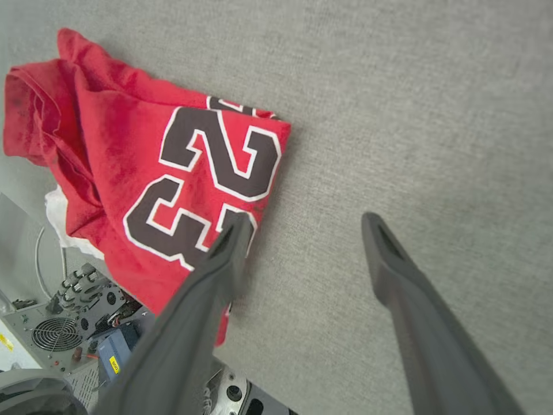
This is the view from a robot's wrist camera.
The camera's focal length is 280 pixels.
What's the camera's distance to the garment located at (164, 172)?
18.1 cm
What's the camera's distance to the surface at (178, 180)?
17.4 cm
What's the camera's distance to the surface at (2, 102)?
32.7 cm
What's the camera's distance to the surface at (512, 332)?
13.3 cm
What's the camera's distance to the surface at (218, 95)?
19.5 cm
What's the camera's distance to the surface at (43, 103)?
20.0 cm
